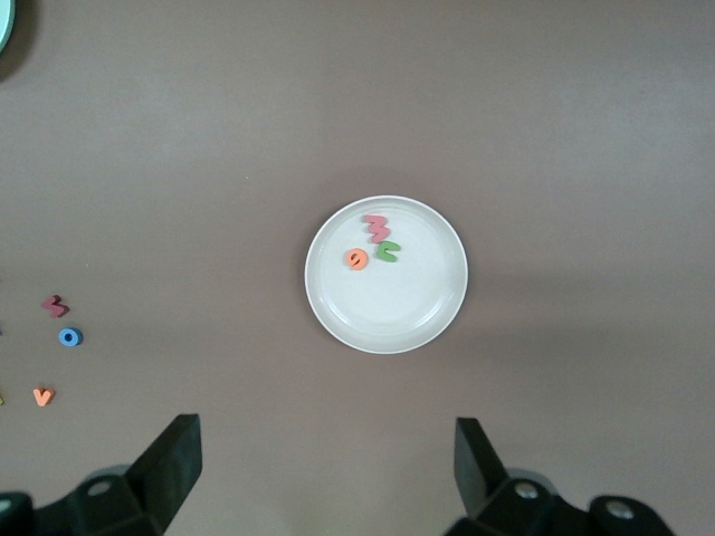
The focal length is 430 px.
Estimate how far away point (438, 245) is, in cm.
53.4
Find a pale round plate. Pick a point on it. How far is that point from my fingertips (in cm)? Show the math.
Where the fingertips would meet: at (331, 427), depth: about 16.4 cm
Pale round plate: at (385, 307), depth: about 55.5 cm
Ahead = object depth - fingertip depth = 55.5 - 16.4 = 39.1 cm
Right of the fingertips: about 4.4 cm
Down from the fingertips: about -1.1 cm
Distance = sqrt(ahead^2 + right^2 + down^2) = sqrt(39.1^2 + 4.4^2 + (-1.1)^2) = 39.4 cm
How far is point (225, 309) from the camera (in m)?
0.563
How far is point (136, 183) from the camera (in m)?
0.531
